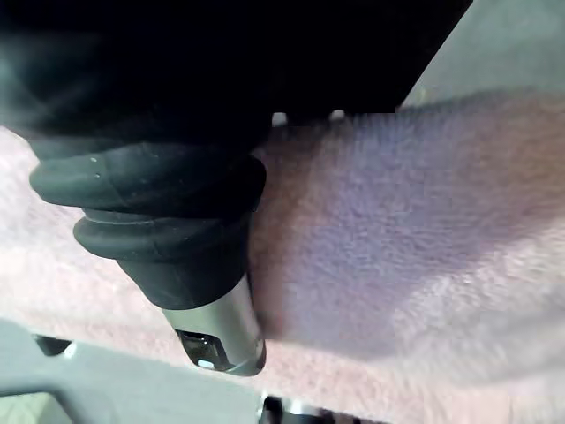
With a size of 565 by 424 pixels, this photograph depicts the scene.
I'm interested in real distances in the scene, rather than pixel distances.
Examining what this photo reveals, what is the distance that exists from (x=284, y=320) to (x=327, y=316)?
0.76 inches

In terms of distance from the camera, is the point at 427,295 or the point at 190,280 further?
the point at 427,295

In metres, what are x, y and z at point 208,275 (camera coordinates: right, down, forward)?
(-0.018, 0.014, 0.073)

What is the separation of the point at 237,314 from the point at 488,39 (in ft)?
0.508

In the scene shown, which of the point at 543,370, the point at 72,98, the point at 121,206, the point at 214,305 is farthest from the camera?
the point at 543,370

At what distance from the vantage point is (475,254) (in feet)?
0.314

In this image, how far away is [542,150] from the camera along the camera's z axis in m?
0.087

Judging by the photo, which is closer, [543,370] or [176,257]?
[176,257]

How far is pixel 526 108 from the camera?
7.9cm

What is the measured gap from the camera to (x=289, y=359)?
13.5cm

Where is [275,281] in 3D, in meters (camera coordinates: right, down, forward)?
(0.000, 0.024, 0.110)

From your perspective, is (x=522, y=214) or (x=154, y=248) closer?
(x=154, y=248)

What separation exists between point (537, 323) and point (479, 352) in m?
0.024

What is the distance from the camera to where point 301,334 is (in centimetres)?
12.4

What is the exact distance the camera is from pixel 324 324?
0.118m

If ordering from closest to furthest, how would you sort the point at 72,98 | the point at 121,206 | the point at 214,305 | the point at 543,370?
the point at 72,98 → the point at 121,206 → the point at 214,305 → the point at 543,370

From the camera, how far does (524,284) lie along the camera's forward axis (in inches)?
3.74

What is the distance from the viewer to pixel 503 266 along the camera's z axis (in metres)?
0.096

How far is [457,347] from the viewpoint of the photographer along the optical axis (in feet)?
0.372

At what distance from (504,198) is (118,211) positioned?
0.385ft

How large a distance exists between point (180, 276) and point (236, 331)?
0.040m

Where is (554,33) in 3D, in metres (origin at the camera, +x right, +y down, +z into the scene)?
(0.120, -0.081, 0.110)

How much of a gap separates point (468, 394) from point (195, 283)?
13.4cm
